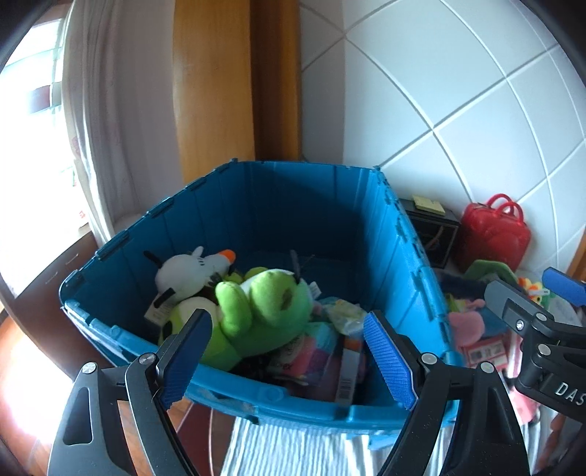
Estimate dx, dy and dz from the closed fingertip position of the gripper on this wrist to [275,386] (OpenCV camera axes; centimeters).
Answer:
(-0.8, 5.0, -0.8)

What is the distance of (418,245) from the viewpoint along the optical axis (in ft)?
0.747

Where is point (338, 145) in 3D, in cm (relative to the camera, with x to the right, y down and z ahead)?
(16.4, -34.9, 68.4)

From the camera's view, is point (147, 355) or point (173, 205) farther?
point (173, 205)

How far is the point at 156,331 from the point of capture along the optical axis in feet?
0.873

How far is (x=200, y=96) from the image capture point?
555mm

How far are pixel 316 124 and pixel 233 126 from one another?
0.272 metres

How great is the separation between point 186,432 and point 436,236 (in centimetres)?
81.3

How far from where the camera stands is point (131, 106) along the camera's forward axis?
2.614ft

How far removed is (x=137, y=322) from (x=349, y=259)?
595 mm

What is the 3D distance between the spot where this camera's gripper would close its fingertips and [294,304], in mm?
106

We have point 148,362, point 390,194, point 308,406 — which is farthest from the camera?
point 390,194

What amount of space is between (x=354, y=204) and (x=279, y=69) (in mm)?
460

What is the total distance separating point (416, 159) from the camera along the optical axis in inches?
24.43

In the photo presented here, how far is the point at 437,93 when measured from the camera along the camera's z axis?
470 mm

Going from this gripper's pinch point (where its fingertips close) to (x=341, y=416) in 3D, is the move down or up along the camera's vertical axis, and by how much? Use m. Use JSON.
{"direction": "down", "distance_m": 0.064}

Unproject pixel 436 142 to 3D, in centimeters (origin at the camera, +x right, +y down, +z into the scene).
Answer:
(48.3, -35.2, 56.4)

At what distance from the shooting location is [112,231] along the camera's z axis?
836mm

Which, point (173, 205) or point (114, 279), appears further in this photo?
point (173, 205)

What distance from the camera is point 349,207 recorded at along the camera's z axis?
610 millimetres

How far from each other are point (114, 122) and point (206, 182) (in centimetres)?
97.6

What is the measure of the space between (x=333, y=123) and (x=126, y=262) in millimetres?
689

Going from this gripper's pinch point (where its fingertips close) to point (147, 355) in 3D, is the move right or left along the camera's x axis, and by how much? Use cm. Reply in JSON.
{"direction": "left", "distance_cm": 5.6}

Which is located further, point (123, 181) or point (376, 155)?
point (123, 181)

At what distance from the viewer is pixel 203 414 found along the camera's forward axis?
32.2 centimetres

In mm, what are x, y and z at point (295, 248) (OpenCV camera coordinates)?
(21, -5, 713)

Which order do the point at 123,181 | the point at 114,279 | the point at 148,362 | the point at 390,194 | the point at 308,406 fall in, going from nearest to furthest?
the point at 148,362 → the point at 308,406 → the point at 114,279 → the point at 390,194 → the point at 123,181
